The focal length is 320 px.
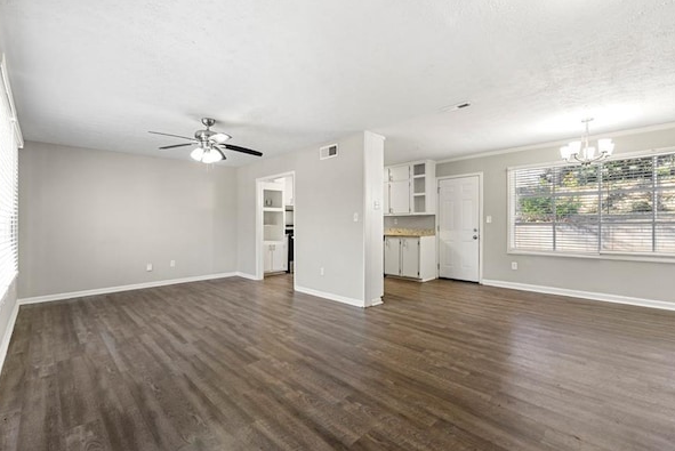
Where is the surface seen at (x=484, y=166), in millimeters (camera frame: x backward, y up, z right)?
(-5991, 1125, 2783)

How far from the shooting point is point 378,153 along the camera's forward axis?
471 centimetres

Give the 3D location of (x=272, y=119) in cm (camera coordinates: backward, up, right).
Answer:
(-388, 131, -81)

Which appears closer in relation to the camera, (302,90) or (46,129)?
(302,90)

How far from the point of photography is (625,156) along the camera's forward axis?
4579mm

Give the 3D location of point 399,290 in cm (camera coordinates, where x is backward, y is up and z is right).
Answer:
(-556, -113, 108)

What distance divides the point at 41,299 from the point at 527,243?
793cm

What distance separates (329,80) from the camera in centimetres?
283

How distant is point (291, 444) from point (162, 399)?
1052 millimetres

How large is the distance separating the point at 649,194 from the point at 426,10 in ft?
15.4

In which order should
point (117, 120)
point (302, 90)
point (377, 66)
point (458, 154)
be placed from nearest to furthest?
point (377, 66), point (302, 90), point (117, 120), point (458, 154)

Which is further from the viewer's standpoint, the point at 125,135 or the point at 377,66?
the point at 125,135

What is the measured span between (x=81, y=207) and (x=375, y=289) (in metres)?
4.96

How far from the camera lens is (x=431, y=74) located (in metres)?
2.74

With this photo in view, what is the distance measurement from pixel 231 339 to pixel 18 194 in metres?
4.17

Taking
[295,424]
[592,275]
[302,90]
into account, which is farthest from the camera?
[592,275]

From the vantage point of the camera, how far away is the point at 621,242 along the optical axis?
15.3 ft

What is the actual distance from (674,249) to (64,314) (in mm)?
8146

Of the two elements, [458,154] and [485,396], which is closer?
[485,396]

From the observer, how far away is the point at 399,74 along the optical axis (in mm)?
2738

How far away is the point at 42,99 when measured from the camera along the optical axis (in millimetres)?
3213

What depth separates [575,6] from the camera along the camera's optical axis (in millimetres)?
1868

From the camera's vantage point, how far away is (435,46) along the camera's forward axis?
229 centimetres
